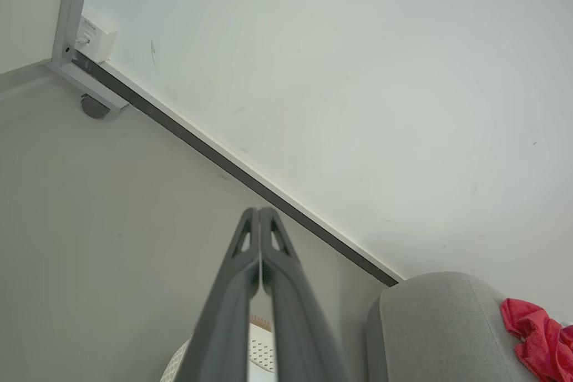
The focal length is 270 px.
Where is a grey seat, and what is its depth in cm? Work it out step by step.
Pixel: (439, 339)
Opposite edges: (366, 327), (503, 327)
Apparent span = 503 − 366 = 137 px
Physical span ≈ 28.9 cm
Distance = focal length × physical span / apparent span = 270 × 28.9 / 137 = 57.0 cm
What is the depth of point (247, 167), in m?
0.816
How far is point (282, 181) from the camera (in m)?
0.830
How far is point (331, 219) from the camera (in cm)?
87.3
